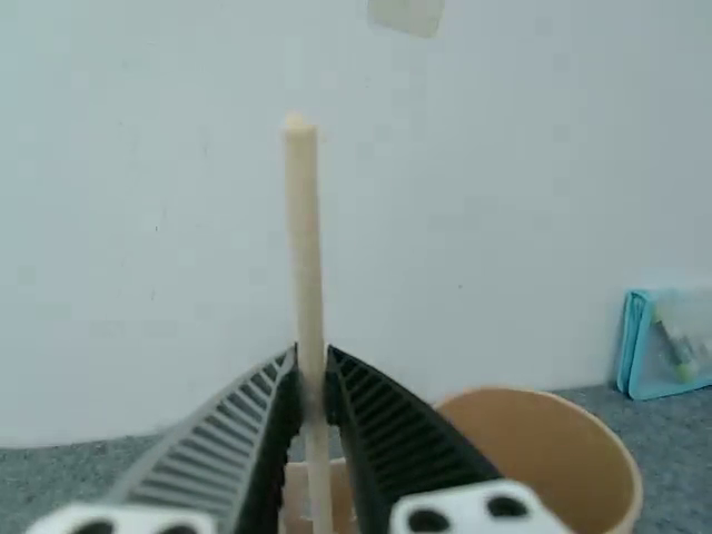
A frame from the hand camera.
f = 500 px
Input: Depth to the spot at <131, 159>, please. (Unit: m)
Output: 0.325 meters
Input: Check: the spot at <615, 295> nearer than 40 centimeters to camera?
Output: nope
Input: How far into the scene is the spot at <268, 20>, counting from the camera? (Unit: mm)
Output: 305 millimeters
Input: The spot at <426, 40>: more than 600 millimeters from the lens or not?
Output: nope
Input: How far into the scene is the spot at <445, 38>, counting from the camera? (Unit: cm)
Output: 34.0 centimeters
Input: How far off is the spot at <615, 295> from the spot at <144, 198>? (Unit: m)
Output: 0.438 meters
